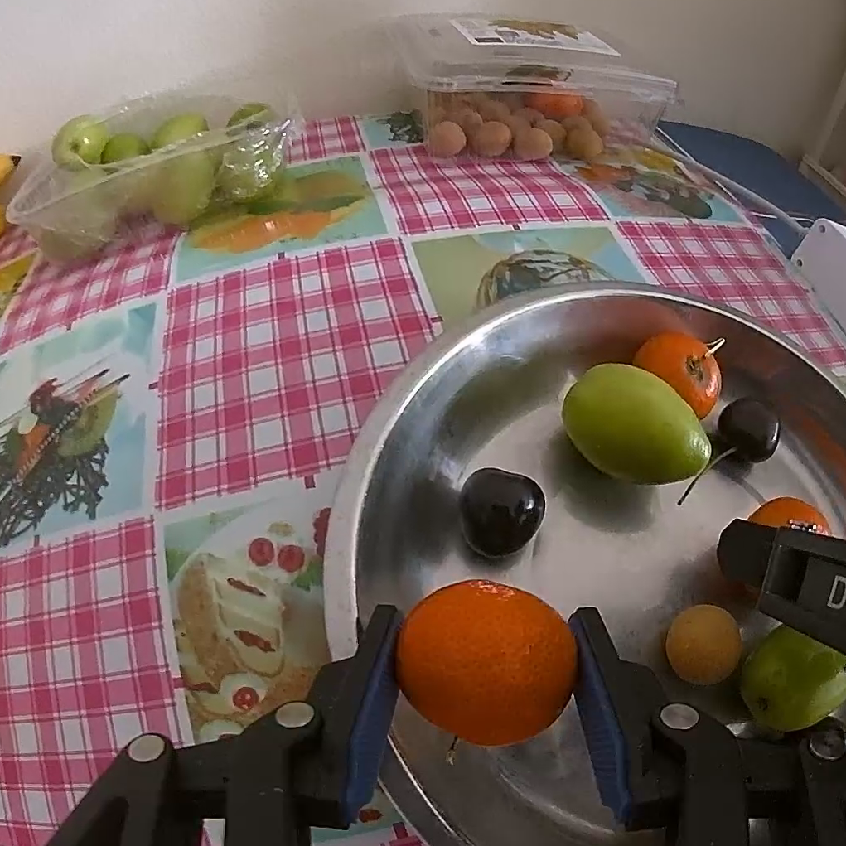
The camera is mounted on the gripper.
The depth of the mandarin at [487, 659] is 91 mm.
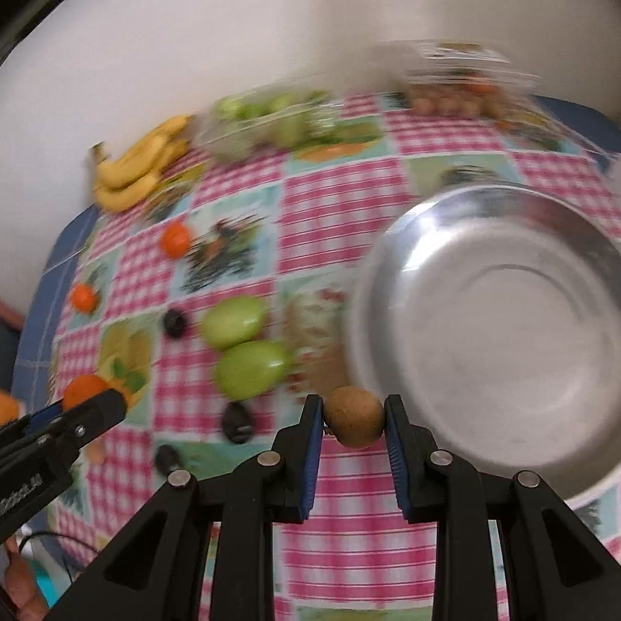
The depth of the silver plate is 186 mm.
